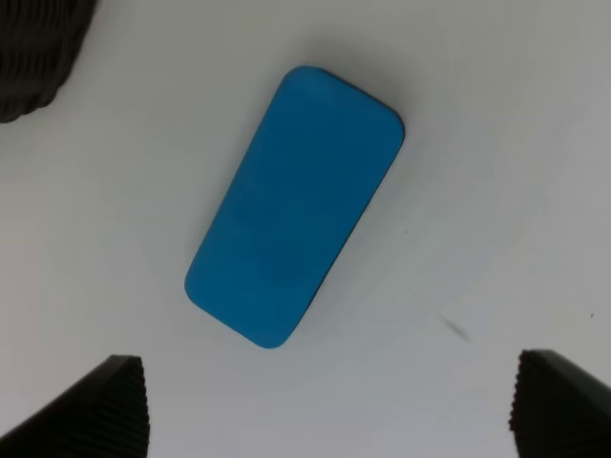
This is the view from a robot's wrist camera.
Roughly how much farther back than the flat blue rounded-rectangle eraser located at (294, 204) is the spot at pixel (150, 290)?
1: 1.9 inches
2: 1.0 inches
1

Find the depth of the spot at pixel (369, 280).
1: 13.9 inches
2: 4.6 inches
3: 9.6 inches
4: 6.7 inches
3

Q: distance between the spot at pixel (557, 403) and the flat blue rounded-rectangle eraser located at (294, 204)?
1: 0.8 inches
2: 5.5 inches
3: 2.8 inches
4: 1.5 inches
2

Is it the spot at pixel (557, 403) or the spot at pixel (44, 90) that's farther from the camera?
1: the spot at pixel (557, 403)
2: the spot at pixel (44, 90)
2

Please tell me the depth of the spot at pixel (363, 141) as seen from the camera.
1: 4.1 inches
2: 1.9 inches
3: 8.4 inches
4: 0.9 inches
3

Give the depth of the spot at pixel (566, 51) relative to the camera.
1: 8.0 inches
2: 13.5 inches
1

